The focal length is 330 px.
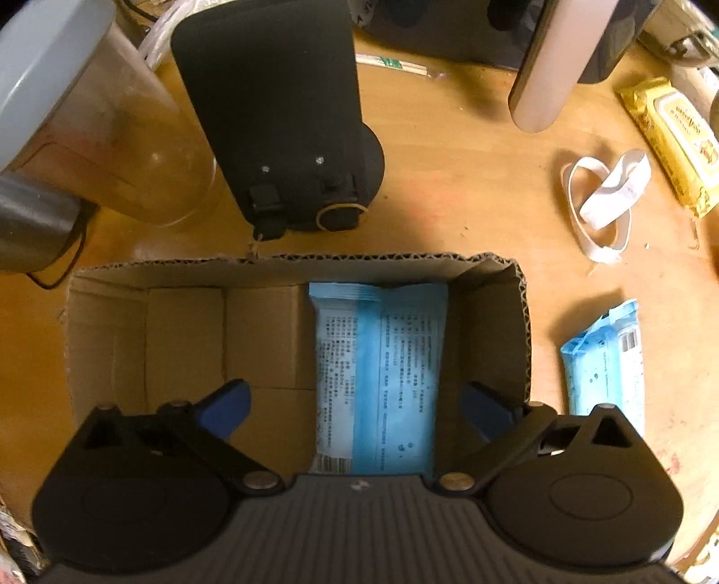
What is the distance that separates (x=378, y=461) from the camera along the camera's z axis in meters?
0.17

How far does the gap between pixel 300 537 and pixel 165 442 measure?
0.162ft

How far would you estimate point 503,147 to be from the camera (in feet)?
0.63

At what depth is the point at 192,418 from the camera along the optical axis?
0.08 meters

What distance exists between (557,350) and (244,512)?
0.20 metres

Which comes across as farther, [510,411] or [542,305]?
[542,305]

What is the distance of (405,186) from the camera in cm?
19.5

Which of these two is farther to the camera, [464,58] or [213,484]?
[464,58]

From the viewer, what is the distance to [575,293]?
0.19 meters

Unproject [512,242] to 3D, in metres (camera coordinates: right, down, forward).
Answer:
(0.092, -0.042, 0.190)

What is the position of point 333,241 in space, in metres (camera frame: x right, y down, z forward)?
(-0.017, -0.038, 0.186)

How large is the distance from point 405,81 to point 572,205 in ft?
0.46

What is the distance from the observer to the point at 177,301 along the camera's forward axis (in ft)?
0.57

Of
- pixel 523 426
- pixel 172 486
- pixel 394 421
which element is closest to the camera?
pixel 172 486

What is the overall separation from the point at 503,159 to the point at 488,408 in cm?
16.8

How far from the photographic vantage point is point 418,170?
0.20 m

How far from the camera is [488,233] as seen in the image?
191 millimetres

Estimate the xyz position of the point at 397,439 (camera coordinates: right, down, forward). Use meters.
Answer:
(0.018, 0.070, 0.169)

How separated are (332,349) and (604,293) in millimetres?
187

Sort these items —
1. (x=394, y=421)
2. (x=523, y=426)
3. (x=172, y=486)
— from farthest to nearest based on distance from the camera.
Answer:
(x=394, y=421) → (x=523, y=426) → (x=172, y=486)

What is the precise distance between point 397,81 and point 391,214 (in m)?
0.10

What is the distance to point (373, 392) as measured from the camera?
0.17 m
